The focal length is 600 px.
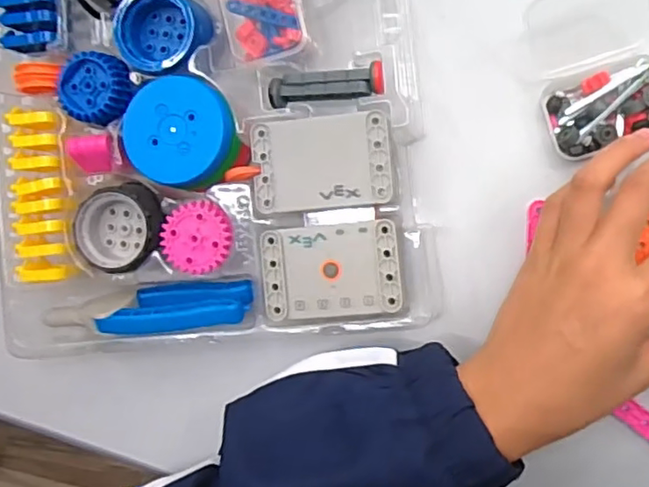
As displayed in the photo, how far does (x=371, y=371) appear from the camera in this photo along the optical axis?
12.81 inches

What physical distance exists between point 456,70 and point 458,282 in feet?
0.407

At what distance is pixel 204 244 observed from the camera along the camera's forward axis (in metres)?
0.343

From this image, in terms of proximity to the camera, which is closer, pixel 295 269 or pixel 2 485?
pixel 295 269

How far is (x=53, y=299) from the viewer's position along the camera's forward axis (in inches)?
15.75

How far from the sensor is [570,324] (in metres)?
0.266

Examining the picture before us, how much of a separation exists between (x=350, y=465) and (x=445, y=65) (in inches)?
8.74

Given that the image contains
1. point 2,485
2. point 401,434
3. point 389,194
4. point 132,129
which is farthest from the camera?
point 2,485

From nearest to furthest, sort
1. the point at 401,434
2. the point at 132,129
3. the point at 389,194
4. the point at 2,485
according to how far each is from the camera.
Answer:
1. the point at 401,434
2. the point at 389,194
3. the point at 132,129
4. the point at 2,485

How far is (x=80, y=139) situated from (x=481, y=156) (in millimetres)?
230

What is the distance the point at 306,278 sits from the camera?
1.090 feet

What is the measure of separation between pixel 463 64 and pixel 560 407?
195mm

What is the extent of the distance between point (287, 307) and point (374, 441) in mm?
88

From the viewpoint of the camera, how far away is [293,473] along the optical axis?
11.07 inches

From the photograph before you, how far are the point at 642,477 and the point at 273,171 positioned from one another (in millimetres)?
265

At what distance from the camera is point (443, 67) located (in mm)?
342

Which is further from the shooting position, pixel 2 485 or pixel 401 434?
pixel 2 485

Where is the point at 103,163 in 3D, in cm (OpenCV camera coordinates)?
(-12.7, -4.9, 37.3)

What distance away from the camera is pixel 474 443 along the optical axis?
28.0cm

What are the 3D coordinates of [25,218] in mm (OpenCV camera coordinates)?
(-168, -16, 371)

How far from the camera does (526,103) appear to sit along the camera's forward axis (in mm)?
328

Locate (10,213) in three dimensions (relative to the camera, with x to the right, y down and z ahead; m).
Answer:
(-0.175, -0.019, 0.368)

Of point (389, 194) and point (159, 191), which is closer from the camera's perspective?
point (389, 194)
